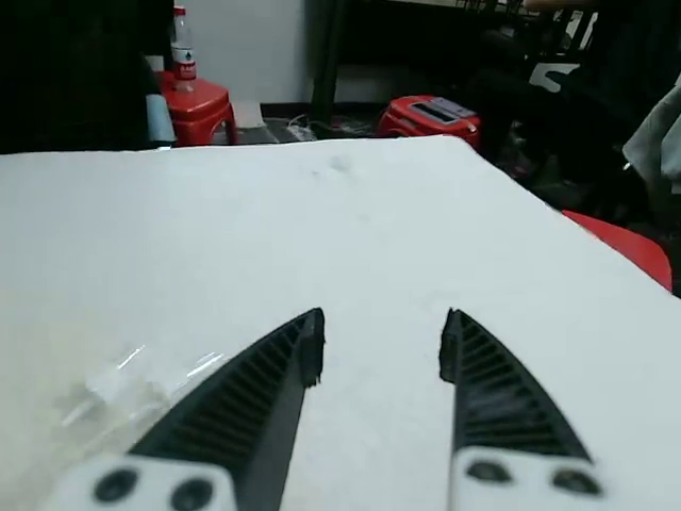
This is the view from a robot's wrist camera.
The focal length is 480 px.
the depth at the spot at pixel <658, 265>? (in centimeters) Roughly is fine.

86 cm

depth from camera for the spot at pixel <316, 407>
(in centimeters) Roughly is fine.

29 cm

From this vantage point, how far off is the spot at pixel <39, 375>? (in centimeters) Roughly is fine.

27 cm

which of the spot at pixel <118, 360> and the spot at pixel <264, 162> does the camera see from farther away

The spot at pixel <264, 162>

I'd like to know which is nearer the camera: the spot at pixel <338, 26> or the spot at pixel <67, 407>.

The spot at pixel <67, 407>

Taking depth into account, what's the distance between the spot at pixel <338, 26> and the spot at pixel <264, 162>? (in centimeters) Roughly is fine.

148 cm

